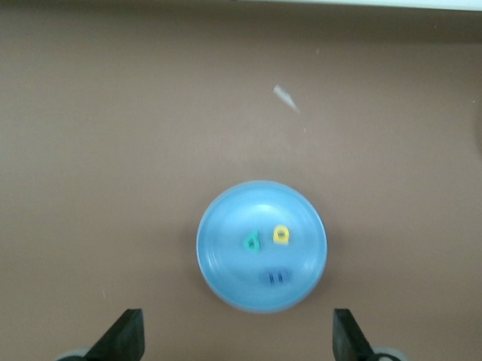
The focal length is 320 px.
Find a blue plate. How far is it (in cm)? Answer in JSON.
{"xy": [260, 274], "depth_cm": 51.0}
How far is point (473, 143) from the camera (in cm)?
50.6
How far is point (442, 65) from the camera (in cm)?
50.4
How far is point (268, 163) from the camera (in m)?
0.512
